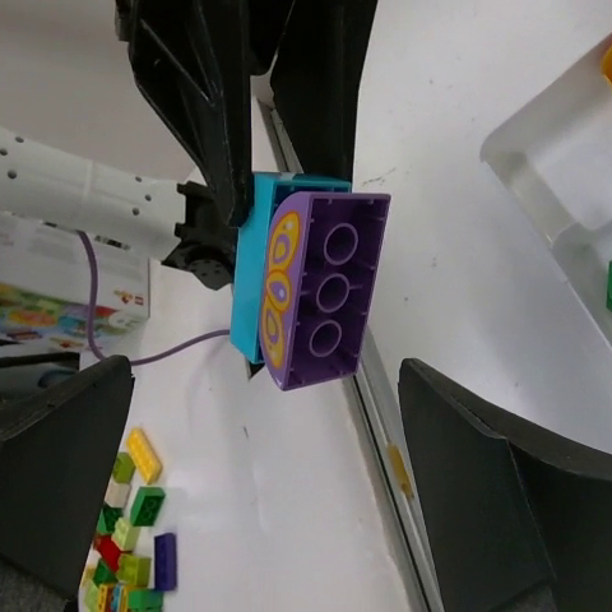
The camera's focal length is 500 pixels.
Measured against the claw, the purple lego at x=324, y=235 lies right.
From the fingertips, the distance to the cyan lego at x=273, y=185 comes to two inches.
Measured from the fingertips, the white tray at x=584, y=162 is thirteen inches away.
